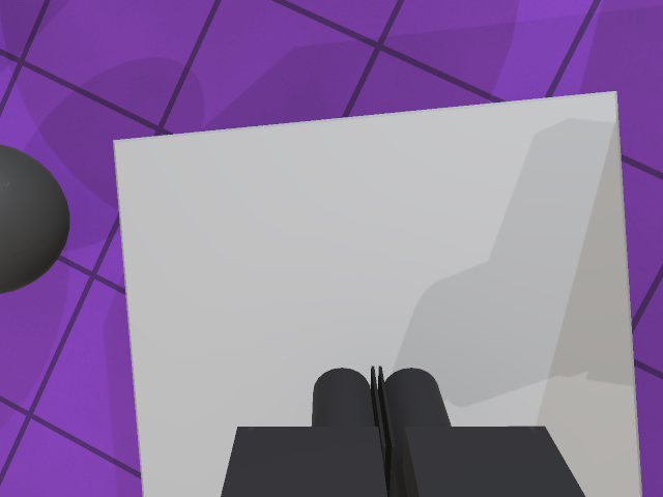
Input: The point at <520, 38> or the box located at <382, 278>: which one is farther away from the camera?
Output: I'd go with the point at <520, 38>.
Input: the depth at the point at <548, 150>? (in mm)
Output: About 124 millimetres from the camera.
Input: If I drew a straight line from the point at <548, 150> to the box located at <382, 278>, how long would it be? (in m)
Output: ~0.047 metres
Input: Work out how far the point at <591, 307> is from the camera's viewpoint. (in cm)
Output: Approximately 12.4 centimetres.
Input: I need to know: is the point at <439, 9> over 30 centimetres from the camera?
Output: no
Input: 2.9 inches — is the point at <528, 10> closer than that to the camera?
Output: no
